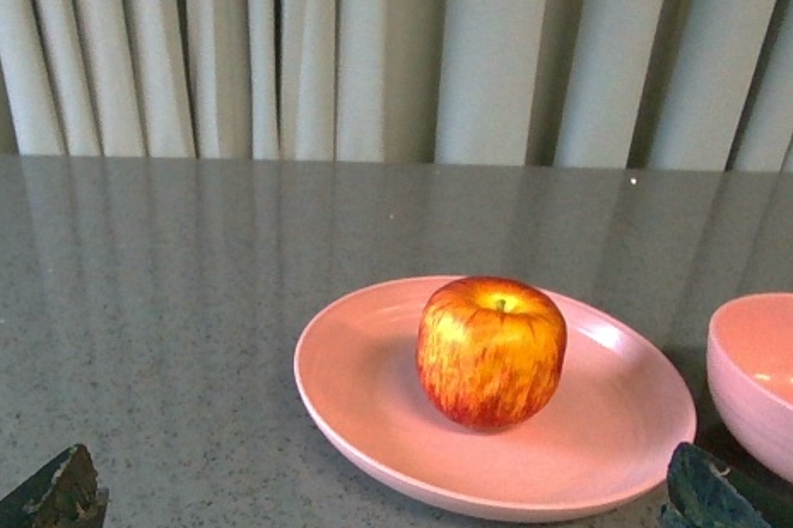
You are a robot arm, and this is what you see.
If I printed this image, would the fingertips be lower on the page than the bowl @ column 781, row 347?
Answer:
Yep.
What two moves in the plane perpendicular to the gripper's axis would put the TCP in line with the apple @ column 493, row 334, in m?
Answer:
In the gripper's own frame, pointing the fingers straight at the apple @ column 493, row 334 calls for a shift of 0.073 metres to the right and 0.090 metres down.
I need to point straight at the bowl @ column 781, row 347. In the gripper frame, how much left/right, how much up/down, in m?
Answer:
The in-plane displacement from the gripper axis to the bowl @ column 781, row 347 amounts to 0.244 metres to the right and 0.128 metres down.
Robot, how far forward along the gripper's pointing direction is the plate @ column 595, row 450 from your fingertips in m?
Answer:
The remaining forward travel before the fingers are even with the plate @ column 595, row 450 is 0.169 metres.
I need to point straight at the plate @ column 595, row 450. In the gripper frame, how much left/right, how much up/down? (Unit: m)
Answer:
The sideways and vertical offset from the gripper's axis to the plate @ column 595, row 450 is 0.128 metres to the right and 0.150 metres down.
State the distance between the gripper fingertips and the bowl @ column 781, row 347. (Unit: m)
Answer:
Measured at the fingertips, my distance to the bowl @ column 781, row 347 is 0.355 metres.
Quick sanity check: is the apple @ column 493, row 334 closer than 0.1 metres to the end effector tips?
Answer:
nope
